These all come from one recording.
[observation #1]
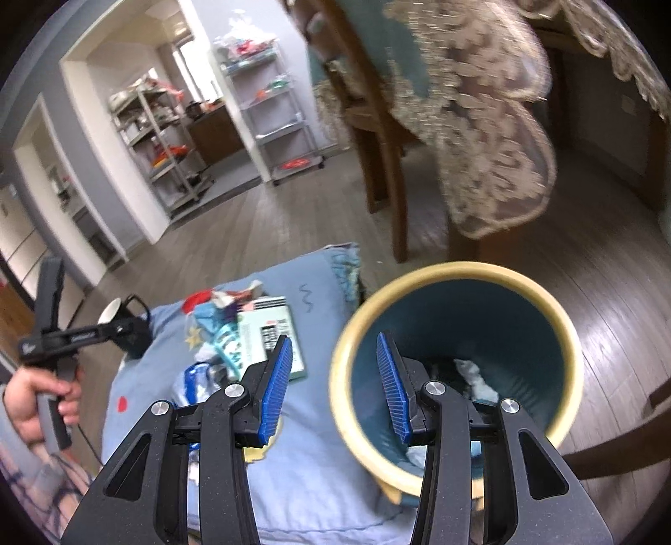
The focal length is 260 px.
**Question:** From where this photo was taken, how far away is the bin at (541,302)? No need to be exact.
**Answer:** 22 centimetres

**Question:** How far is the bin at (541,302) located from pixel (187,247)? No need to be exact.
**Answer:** 162 centimetres

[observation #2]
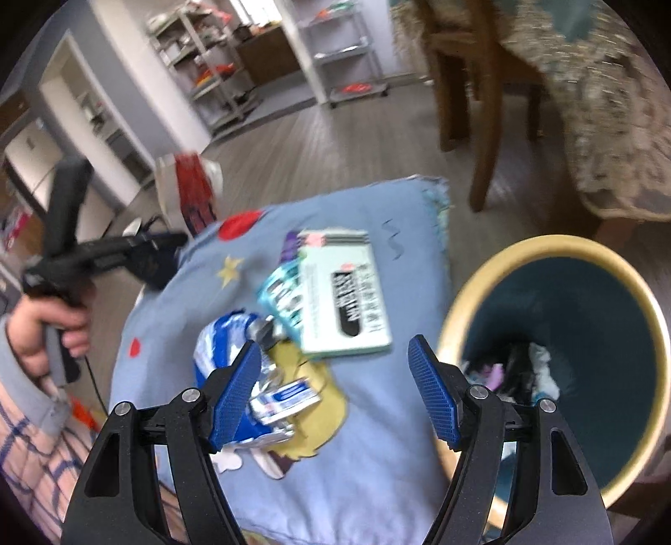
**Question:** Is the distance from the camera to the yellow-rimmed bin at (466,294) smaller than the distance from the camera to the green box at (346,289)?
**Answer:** Yes

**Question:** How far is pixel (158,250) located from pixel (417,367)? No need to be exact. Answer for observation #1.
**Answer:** 209 centimetres

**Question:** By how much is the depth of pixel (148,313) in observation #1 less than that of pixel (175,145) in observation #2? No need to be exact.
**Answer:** 113 centimetres

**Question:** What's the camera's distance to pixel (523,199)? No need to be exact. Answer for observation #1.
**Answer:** 21 centimetres

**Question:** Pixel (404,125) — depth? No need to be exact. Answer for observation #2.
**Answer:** 89 centimetres

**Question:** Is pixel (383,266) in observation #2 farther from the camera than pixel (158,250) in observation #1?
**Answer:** No

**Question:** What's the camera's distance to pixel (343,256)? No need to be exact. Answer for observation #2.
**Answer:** 25 centimetres

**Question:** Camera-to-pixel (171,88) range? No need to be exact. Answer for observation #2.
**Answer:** 135 centimetres

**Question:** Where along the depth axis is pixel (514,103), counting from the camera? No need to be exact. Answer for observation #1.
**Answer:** 14 centimetres

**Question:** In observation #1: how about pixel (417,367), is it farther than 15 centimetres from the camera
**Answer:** No

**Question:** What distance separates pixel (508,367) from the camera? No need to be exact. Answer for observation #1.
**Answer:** 31 centimetres

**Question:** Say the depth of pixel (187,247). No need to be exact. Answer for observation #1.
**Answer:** 137 centimetres

